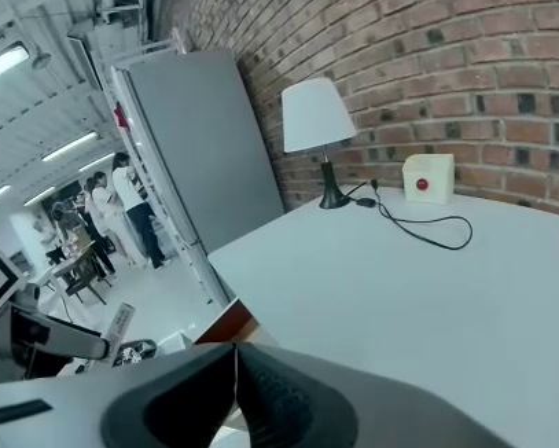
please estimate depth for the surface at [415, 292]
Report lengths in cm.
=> 27.7 cm
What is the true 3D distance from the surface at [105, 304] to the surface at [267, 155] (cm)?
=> 249.7 cm
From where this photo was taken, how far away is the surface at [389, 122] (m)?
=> 0.593 m
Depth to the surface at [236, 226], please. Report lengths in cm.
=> 100.2 cm
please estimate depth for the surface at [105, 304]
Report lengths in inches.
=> 71.8 in
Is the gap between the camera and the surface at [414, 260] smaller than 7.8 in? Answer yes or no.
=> No
